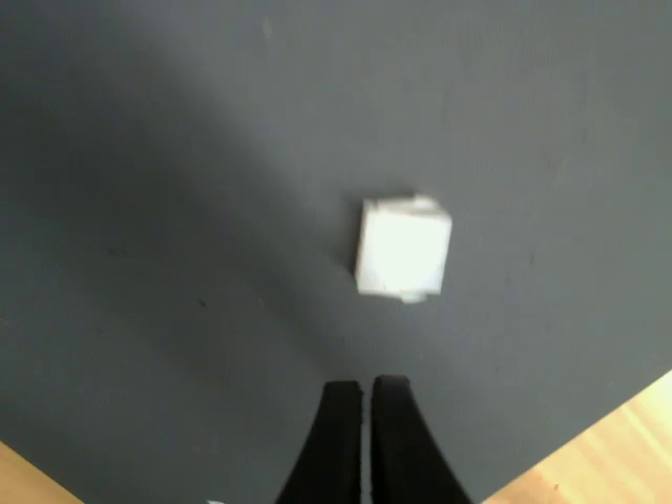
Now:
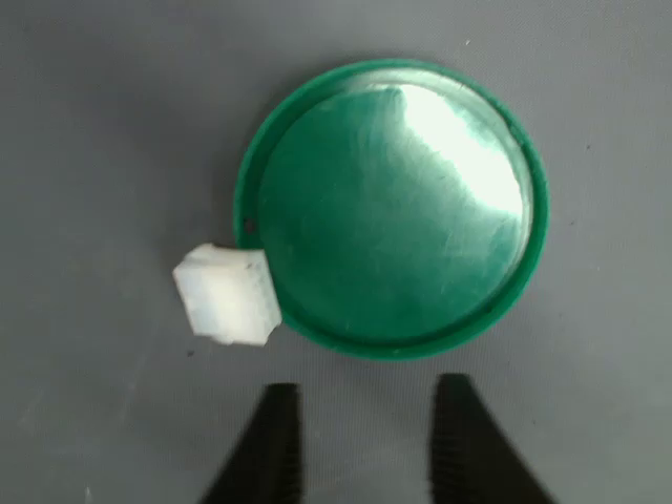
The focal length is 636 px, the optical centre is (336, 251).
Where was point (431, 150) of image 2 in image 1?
out of view
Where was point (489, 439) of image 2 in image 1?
on the gripper
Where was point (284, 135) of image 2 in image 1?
out of view
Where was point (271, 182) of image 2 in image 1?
out of view
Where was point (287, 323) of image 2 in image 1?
out of view
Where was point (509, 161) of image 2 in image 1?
out of view
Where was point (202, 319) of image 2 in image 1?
out of view
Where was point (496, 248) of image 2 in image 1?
out of view
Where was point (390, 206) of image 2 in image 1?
out of view
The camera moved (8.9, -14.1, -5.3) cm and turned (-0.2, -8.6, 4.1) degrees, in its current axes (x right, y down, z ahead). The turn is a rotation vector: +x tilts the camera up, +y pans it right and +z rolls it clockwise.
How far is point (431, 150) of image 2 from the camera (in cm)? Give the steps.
In image 1: out of view, so can't triangulate
Depth by eye ≈ 17.6 cm
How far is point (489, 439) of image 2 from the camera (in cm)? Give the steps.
In image 1: it moves with the camera, so can't triangulate
Depth by eye ≈ 9.6 cm
